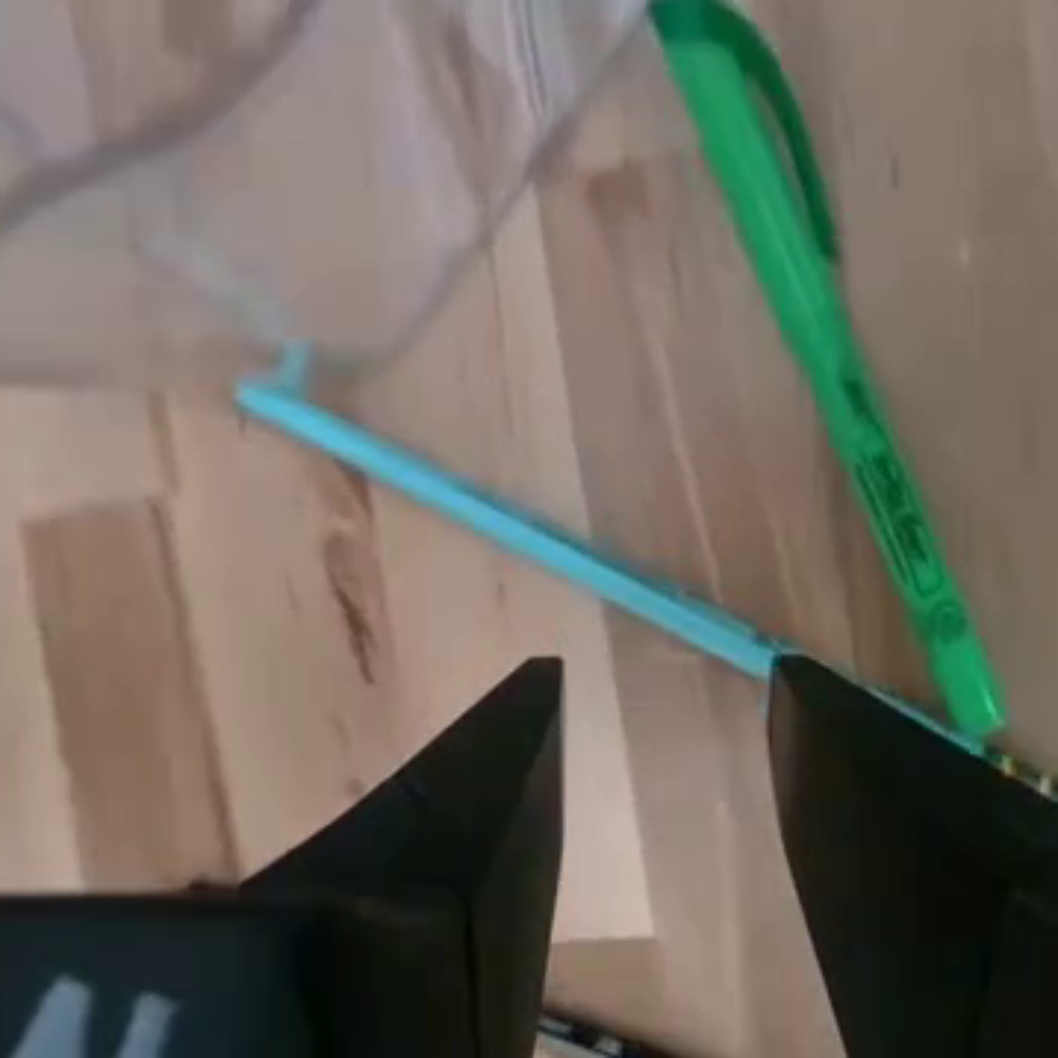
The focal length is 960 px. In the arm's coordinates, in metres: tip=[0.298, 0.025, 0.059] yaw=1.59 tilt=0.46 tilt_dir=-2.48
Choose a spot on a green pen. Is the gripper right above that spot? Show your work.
Green pen: pixel (723, 60)
Where the gripper would land: (752, 637)
Gap right in the image ≈ -0.004 m
Gap up in the image ≈ 0.103 m
Image right, in the arm's axes = (cos(yaw), sin(yaw)) = (cos(1.59), sin(1.59)) = (-0.019, 1.000)
Image up, in the arm's axes = (-sin(yaw), cos(yaw)) = (-1.000, -0.019)
Move = gap right × image right + gap up × image up = -0.004 × (-0.019, 1.000) + 0.103 × (-1.000, -0.019) = (-0.103, -0.006) m
Target = tip + move = (0.298, 0.025) + (-0.103, -0.006) = (0.195, 0.019) m
Distance to move = √((-0.103)² + (-0.006)²) = 0.103 m
Lined up (within 0.02 m)? 0.103 ≥ 0.02, so no
